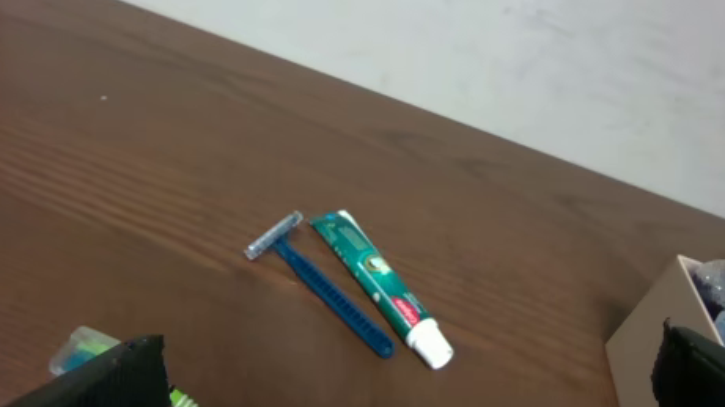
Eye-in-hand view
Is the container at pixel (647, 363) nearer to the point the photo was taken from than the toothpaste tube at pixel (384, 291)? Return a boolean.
true
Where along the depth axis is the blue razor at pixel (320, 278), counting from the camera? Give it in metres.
0.334 m.
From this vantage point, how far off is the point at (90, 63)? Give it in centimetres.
The depth is 48.8 cm.
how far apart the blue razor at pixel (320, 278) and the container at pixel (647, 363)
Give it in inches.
approx 10.3 in
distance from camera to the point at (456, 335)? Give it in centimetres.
Its depth is about 33.9 cm.
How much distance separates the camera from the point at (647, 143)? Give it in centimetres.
Around 58.5 cm.
